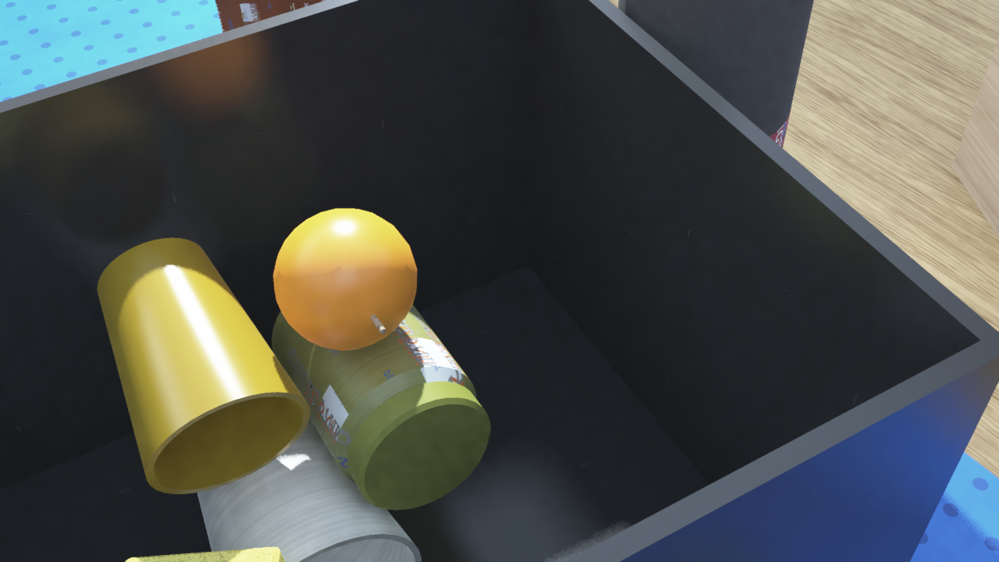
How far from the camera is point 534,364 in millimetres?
628

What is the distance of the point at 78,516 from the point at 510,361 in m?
0.243

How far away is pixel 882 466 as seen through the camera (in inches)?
14.12

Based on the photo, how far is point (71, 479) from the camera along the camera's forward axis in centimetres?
58.1

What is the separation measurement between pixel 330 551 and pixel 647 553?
0.872ft

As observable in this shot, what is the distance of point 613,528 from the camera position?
1.819 ft

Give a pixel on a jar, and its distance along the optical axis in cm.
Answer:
(390, 411), 45.9 cm

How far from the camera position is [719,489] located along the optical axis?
0.316 m

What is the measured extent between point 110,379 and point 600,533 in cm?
26.2

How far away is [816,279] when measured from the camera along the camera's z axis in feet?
1.374

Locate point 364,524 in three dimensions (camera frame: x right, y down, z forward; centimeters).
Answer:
(-5.7, 10.3, 46.8)

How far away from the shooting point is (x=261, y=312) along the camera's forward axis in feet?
1.941

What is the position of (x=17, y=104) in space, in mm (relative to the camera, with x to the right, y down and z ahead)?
(-196, -72, 449)

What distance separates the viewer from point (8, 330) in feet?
1.691

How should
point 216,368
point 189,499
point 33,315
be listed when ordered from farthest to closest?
1. point 189,499
2. point 33,315
3. point 216,368

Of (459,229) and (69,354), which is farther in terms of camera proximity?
(459,229)

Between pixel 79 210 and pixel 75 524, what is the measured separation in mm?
173

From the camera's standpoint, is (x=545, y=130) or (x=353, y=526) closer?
(x=353, y=526)
